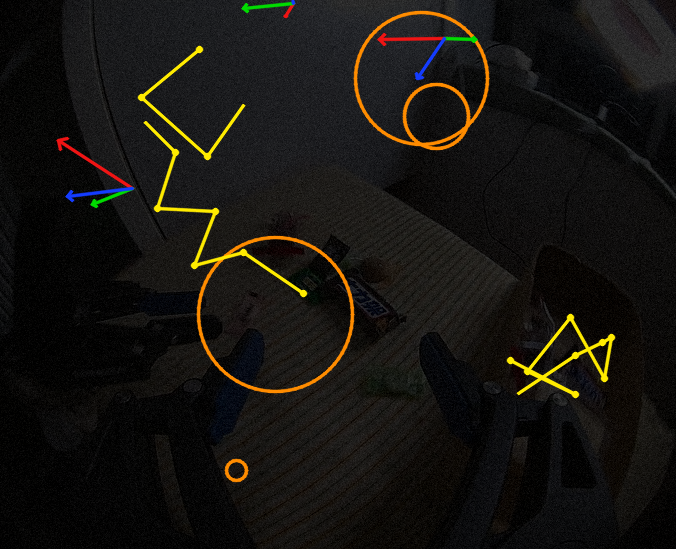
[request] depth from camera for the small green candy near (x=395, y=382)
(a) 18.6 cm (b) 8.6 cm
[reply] a
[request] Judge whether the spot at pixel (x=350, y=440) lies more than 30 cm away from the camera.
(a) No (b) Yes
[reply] a
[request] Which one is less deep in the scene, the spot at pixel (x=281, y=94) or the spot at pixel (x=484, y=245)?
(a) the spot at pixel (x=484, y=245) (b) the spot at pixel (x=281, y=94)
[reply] b
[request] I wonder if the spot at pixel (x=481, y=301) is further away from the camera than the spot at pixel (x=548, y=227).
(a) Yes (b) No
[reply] b
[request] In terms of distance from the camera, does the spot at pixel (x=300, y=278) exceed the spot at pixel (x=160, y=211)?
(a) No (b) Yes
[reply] a
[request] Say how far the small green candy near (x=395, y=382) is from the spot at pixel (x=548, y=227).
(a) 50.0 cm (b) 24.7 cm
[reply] a
